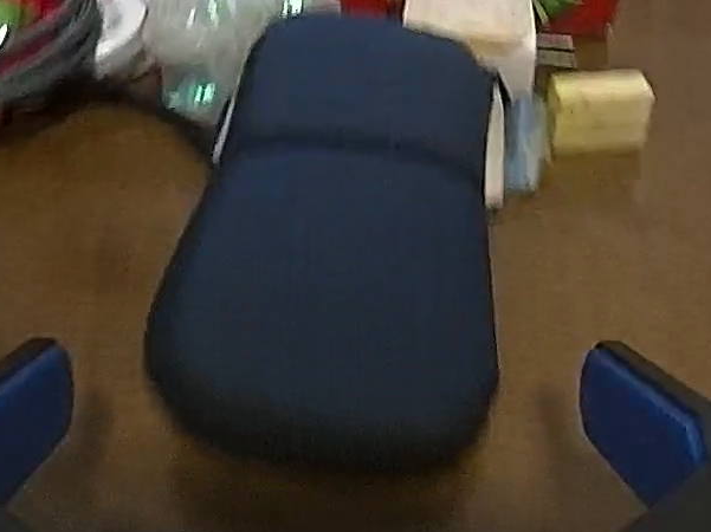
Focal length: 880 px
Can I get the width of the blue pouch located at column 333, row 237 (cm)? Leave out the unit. 6.8
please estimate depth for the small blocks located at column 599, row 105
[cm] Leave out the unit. 25.7
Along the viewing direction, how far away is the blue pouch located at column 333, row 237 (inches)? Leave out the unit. 7.3
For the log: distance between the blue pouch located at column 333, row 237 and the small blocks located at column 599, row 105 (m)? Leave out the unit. 0.113
